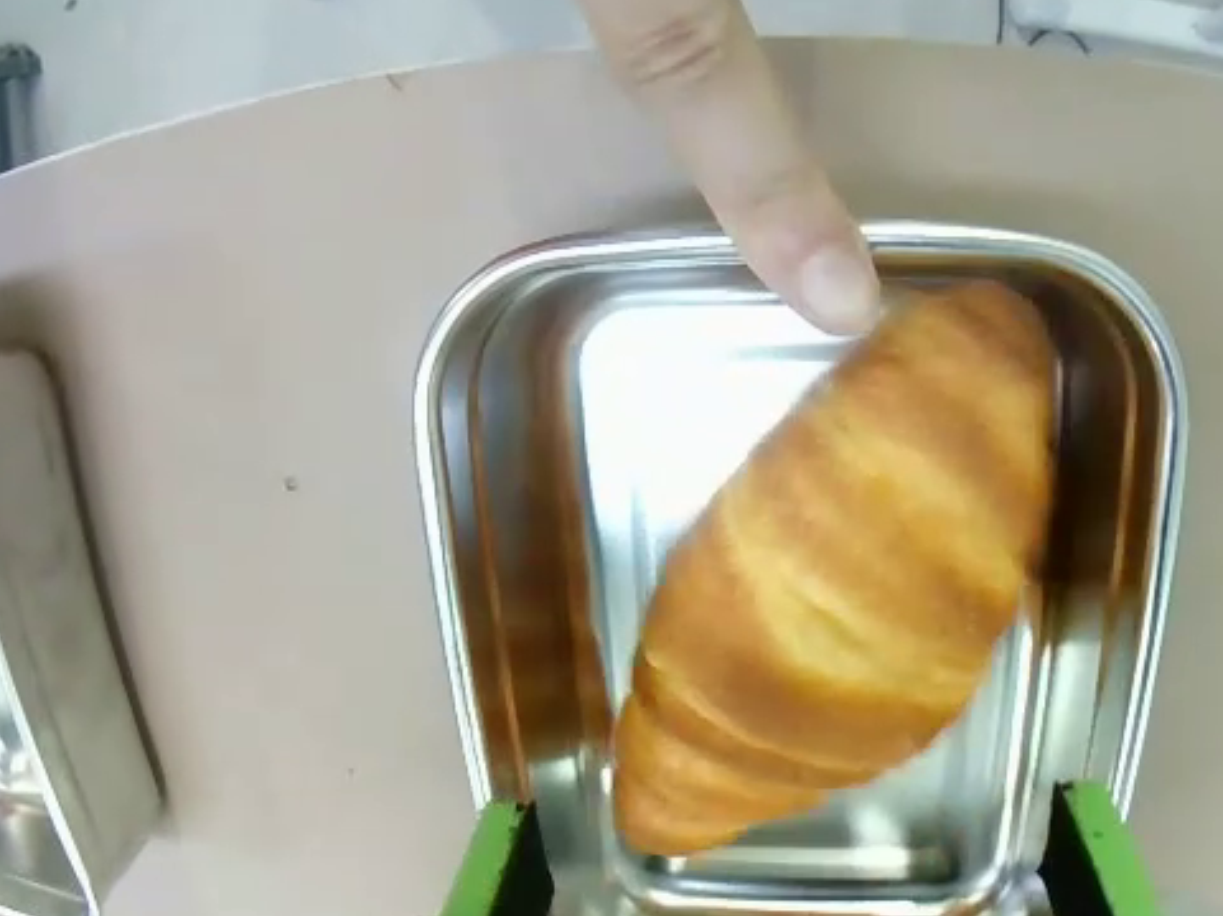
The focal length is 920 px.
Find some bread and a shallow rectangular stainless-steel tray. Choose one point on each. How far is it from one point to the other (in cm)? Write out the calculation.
Bread: at (840, 594), depth ≈ 13.8 cm
Shallow rectangular stainless-steel tray: at (603, 377), depth ≈ 19.1 cm
Difference in the image plane ≈ 6.3 cm
Depth difference = 19.1 - 13.8 = 5.3 cm
Total distance = sqrt(difference in the image plane^2 + depth difference^2) = sqrt(6.3^2 + 5.3^2) = 8.2 cm
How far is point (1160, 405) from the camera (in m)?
0.134
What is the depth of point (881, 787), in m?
0.227
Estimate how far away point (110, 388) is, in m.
0.205
